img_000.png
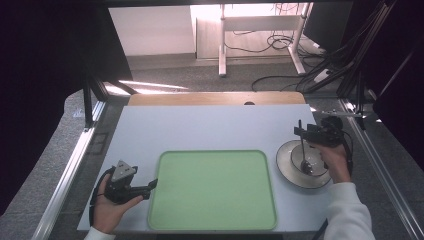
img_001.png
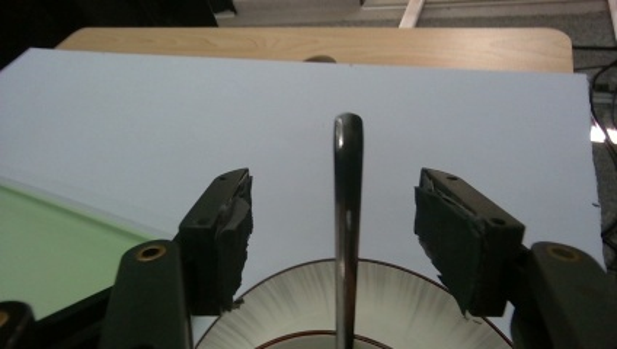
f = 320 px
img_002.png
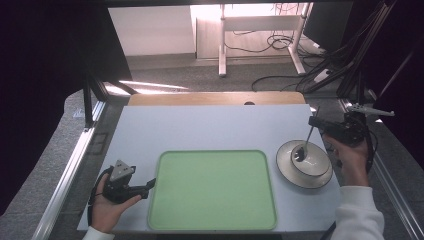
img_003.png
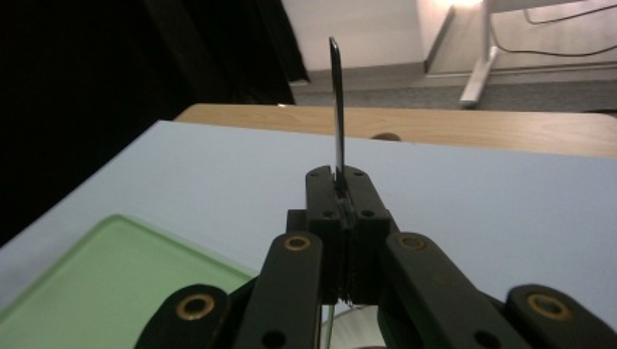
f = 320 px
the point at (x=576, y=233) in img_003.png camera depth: 0.257 m.
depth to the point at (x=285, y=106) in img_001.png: 0.316 m.
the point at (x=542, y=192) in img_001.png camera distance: 0.212 m.
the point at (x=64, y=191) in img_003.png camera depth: 1.099 m.
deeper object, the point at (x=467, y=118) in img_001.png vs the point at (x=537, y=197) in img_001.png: The point at (x=467, y=118) in img_001.png.
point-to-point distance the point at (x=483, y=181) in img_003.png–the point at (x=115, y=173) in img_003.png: 0.624 m.
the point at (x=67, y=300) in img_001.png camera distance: 0.244 m.
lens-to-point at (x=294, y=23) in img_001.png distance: 1.623 m.
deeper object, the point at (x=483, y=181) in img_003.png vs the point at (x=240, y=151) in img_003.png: The point at (x=240, y=151) in img_003.png.
